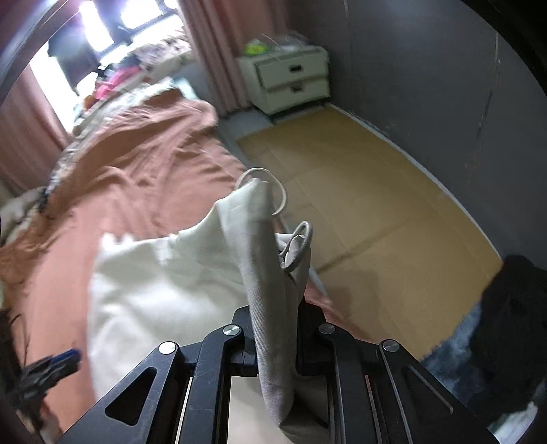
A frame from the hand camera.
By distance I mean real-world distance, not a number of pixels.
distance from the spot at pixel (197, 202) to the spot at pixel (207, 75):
121 centimetres.
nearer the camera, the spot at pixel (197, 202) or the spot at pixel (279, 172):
The spot at pixel (197, 202).
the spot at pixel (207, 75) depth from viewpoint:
97 centimetres.
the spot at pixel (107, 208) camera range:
34 centimetres.
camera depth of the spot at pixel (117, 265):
20 centimetres.
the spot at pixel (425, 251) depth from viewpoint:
58 centimetres.
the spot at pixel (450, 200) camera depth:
64 centimetres.
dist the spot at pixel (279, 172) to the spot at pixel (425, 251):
67 centimetres.
